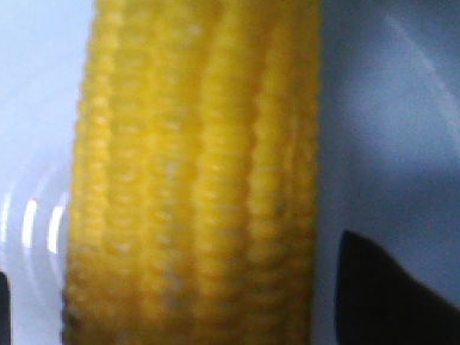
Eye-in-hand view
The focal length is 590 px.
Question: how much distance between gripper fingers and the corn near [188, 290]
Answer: Approximately 23 mm.

